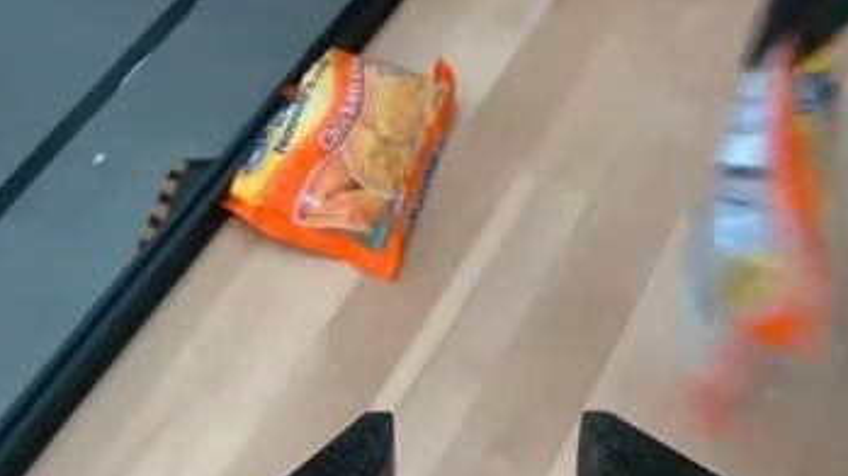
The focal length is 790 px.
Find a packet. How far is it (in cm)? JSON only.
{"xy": [331, 185], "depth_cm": 43.4}
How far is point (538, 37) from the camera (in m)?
0.510
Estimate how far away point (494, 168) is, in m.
0.460
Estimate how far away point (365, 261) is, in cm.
43.4
